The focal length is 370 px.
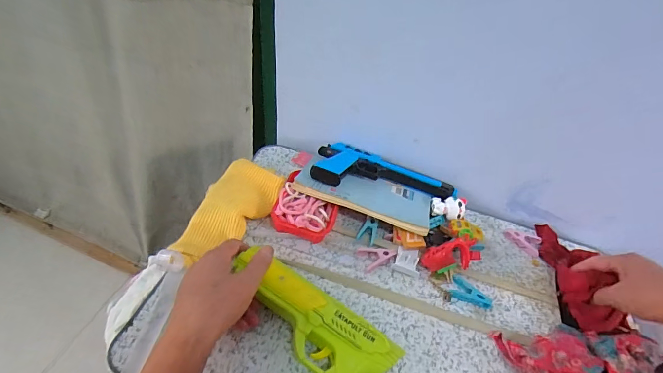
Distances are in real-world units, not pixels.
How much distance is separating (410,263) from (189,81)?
45.3 centimetres

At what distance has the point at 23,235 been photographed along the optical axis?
1026 millimetres

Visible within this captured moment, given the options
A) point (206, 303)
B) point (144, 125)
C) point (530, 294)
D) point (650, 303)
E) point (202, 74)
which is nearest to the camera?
point (206, 303)

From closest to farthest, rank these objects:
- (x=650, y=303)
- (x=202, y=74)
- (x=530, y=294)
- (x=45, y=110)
(x=650, y=303)
(x=530, y=294)
(x=202, y=74)
(x=45, y=110)

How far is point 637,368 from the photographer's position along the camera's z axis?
14.07 inches

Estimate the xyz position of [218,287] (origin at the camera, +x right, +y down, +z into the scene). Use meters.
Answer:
(-0.106, 0.095, 0.342)

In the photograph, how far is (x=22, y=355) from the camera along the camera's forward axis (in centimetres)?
96.4

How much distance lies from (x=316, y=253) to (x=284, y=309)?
10.8 cm

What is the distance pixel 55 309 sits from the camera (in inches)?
39.88

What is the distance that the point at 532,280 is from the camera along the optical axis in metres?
0.515

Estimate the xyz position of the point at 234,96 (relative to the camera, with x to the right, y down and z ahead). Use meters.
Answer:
(-0.166, -0.153, 0.623)

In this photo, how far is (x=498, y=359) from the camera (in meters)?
0.425

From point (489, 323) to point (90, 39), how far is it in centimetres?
72.8

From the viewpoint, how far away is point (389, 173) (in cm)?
57.7

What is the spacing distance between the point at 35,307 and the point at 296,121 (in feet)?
3.009

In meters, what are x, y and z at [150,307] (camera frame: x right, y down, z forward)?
(-0.198, 0.132, 0.400)

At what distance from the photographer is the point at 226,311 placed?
1.084 feet

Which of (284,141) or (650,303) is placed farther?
(284,141)

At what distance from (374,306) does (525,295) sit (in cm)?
21.6

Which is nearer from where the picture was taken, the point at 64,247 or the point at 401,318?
the point at 401,318

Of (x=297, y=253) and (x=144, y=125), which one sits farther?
(x=144, y=125)

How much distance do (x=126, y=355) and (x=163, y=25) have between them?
1.432ft

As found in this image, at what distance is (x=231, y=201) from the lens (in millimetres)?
492
